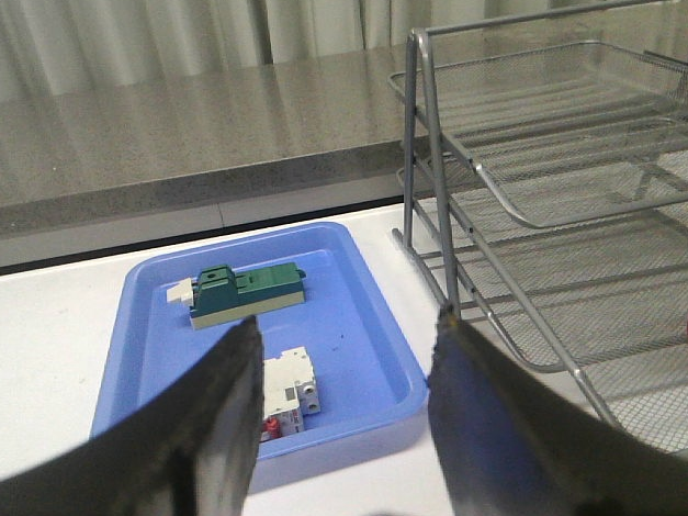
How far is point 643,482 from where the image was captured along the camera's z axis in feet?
0.205

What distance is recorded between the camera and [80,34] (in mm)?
1150

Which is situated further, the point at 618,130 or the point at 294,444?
the point at 618,130

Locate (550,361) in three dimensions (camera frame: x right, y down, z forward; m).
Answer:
(0.157, 0.079, 0.418)

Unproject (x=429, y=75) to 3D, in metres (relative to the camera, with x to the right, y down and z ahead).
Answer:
(0.069, -0.147, 0.427)

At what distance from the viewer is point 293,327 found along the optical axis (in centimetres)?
55.0

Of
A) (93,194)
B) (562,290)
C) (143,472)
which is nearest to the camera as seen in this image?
(143,472)

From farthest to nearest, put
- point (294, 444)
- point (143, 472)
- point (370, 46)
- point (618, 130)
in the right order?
point (370, 46), point (618, 130), point (294, 444), point (143, 472)

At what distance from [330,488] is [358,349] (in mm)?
138

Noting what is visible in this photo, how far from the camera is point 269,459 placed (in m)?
0.396

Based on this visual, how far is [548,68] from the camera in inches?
25.22

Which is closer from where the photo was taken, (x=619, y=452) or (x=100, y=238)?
(x=619, y=452)

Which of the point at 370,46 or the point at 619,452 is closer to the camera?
the point at 619,452

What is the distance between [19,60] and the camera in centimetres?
116.6

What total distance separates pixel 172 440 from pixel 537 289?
521 millimetres

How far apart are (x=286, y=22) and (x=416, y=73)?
0.802 metres

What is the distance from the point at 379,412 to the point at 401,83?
379 millimetres

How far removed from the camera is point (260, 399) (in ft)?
0.378

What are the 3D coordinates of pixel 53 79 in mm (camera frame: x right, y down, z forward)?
(-631, -388, 1160)

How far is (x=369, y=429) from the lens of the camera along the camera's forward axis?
401 mm

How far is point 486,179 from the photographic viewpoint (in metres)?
0.372

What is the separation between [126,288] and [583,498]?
600mm

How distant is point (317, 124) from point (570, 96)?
1.202 ft
